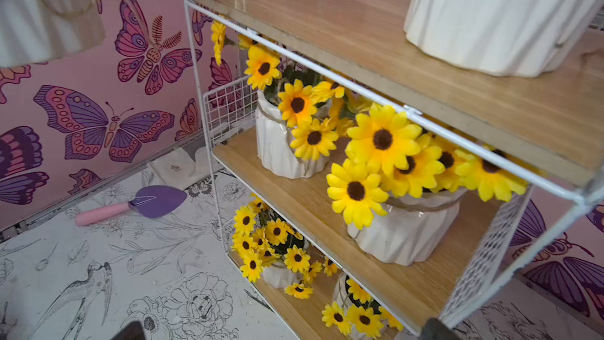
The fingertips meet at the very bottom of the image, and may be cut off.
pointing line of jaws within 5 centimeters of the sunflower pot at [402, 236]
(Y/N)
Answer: N
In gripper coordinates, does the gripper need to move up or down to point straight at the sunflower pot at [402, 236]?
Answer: down
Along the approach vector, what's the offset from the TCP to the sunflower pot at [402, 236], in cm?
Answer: 11.8 centimeters
